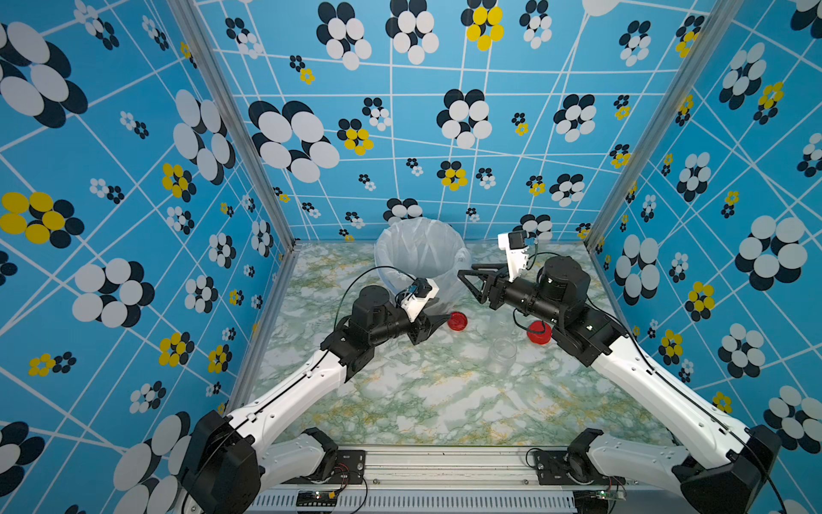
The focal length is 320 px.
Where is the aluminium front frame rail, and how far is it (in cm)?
(395, 481), 74.1 cm
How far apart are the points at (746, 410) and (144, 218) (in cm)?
130.4
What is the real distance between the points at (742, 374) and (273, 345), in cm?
117.7
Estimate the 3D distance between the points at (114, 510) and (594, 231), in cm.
149.1
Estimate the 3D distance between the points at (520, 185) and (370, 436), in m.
0.895
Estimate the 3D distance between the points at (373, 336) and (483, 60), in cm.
72.9
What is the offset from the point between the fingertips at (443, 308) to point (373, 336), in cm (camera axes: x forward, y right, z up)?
-11.0, -14.6, -4.2
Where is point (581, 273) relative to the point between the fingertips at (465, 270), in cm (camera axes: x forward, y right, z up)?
-16.5, 15.9, -0.3
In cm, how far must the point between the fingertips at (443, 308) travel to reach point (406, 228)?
29.1
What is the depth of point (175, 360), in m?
0.705
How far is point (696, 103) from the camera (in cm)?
78.5
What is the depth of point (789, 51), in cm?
58.9
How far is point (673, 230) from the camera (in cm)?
86.8
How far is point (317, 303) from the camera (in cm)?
105.4
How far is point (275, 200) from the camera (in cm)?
110.4
